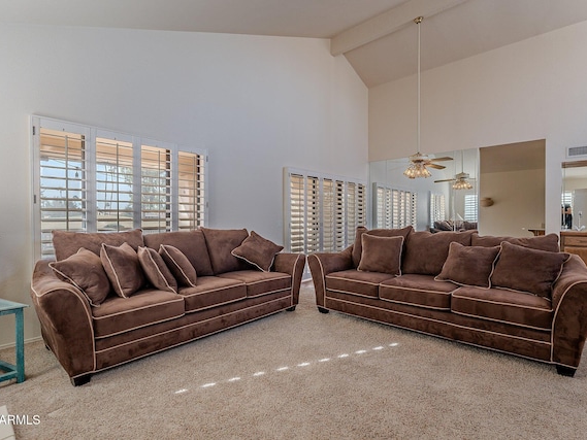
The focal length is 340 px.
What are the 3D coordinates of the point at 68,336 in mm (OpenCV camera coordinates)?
(-1487, 772, 2287)

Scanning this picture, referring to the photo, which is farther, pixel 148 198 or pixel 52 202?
pixel 148 198

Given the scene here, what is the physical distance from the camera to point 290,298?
4031 mm

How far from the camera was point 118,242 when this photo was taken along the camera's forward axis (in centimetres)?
325

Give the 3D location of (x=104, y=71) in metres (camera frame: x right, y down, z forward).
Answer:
(-1.96, -1.54, 3.60)

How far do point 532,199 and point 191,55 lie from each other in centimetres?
611

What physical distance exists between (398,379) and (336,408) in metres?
0.60

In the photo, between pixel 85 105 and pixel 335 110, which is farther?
pixel 335 110

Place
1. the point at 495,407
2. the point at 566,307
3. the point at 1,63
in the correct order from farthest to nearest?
the point at 1,63, the point at 566,307, the point at 495,407

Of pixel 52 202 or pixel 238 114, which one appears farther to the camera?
pixel 238 114

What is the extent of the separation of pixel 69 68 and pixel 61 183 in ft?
3.70

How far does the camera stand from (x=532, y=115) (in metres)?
5.56

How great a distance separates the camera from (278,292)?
3.89 meters

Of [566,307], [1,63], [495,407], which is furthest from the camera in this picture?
[1,63]

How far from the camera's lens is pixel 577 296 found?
2404 mm

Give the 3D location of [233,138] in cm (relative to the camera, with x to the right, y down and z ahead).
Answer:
(-85, -116, 491)

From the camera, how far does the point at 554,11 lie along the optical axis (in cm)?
500

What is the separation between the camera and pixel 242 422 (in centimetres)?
192

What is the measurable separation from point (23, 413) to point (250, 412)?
1317 mm

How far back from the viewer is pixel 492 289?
304 cm

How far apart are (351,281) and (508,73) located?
4781 millimetres

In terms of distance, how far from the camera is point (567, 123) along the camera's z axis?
5.30 m

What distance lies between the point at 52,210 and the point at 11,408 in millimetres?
1772
